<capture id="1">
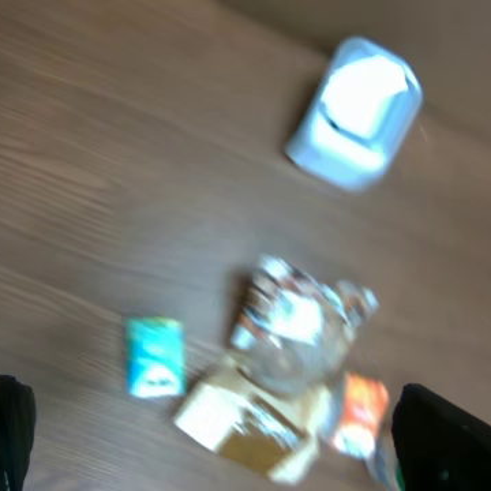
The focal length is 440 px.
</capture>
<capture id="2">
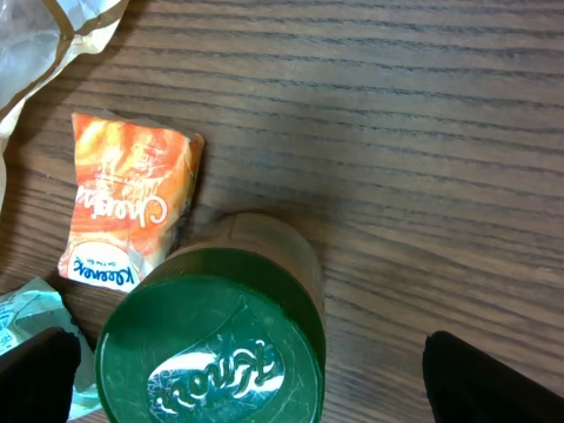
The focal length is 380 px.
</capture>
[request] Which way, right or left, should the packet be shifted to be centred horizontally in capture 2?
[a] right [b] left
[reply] a
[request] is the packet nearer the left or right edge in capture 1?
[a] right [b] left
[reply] b
